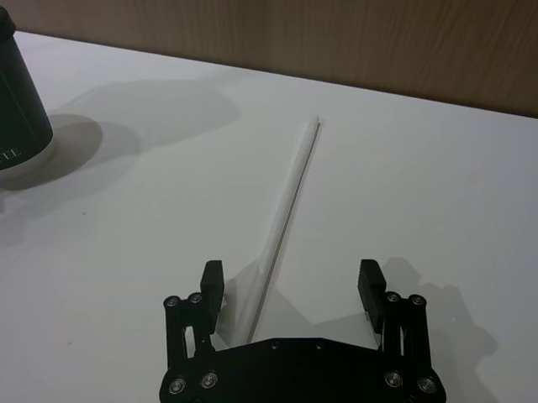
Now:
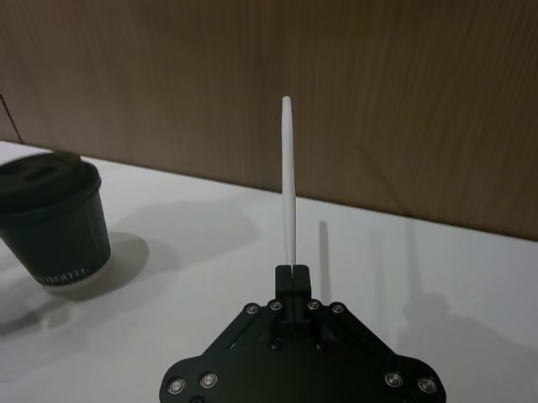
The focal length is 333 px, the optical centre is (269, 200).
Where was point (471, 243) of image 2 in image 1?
[491, 127]
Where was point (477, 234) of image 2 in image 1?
[499, 118]
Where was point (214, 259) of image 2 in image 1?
[184, 143]
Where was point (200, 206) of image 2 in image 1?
[167, 85]
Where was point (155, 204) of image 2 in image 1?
[111, 84]
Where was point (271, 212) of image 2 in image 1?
[254, 93]
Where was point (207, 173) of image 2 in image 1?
[176, 49]
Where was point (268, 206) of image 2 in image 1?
[251, 86]
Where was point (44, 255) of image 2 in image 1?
out of view
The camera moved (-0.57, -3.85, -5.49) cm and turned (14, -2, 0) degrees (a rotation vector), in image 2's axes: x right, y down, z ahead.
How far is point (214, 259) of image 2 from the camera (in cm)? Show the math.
In image 1: (184, 143)
Lens distortion: small
Without the rotation = (184, 143) rotated by (-14, 2, 0) degrees = (197, 225)
Parallax in y = 225 - 259 = -34 px
Pixels from centre = 225 - 200 = 25 px
Depth = (focal length * move down - pixels from centre * move ahead) / parallax = (333 * (-3.85) - 25 * (-5.49)) / (-34) = (-1282.05 - (-137.25)) / (-34) = -1144.8 / (-34) = 33.7 cm
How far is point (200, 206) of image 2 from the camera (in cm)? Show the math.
In image 1: (167, 85)
Lens distortion: small
Without the rotation = (167, 85) rotated by (-14, 2, 0) degrees = (184, 171)
Parallax in y = 171 - 206 = -35 px
Pixels from centre = 171 - 200 = -29 px
Depth = (focal length * move down - pixels from centre * move ahead) / parallax = (333 * (-3.85) - (-29) * (-5.49)) / (-35) = (-1282.05 - 159.21) / (-35) = -1441.26 / (-35) = 41.2 cm
